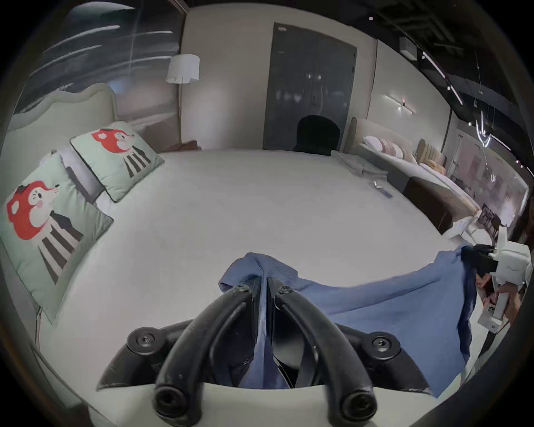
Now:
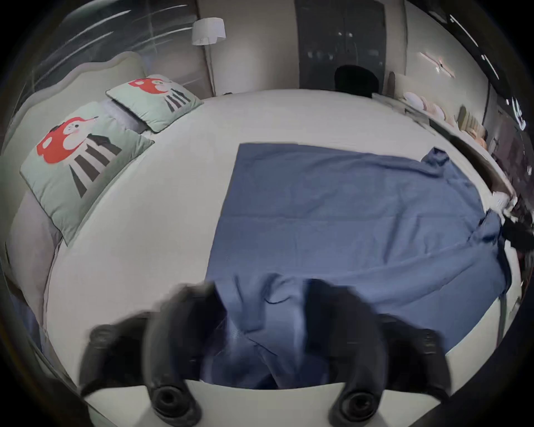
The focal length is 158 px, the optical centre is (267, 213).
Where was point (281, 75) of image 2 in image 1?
[247, 118]
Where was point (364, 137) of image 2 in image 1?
[310, 237]
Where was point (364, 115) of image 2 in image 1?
[317, 192]
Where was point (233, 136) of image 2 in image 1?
[183, 242]
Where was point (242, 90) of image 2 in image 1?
[208, 134]
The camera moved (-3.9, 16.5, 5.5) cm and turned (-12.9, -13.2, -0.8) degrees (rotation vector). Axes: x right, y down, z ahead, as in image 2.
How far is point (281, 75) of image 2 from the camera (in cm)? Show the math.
In image 1: (247, 118)
Lens distortion: too large to triangulate
Depth by eye ≈ 175.5 cm
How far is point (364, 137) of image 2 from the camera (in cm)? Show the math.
In image 1: (310, 237)
Lens distortion: too large to triangulate
Depth by eye ≈ 30.9 cm
